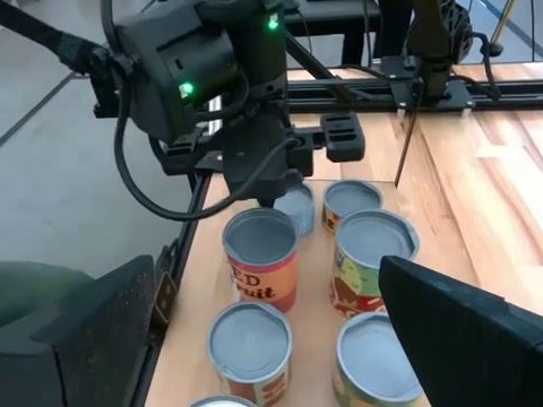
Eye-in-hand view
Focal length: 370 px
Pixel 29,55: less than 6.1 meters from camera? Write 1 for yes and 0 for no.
1

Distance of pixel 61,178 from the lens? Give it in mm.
Somewhere near 1894 millimeters.

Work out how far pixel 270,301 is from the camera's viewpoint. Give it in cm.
Roughly 33.8 centimeters.

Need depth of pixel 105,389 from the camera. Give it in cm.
Its depth is about 7.2 centimeters.

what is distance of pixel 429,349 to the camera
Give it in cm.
Depth: 9.1 centimeters.

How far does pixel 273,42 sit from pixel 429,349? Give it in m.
roughly 0.233 meters

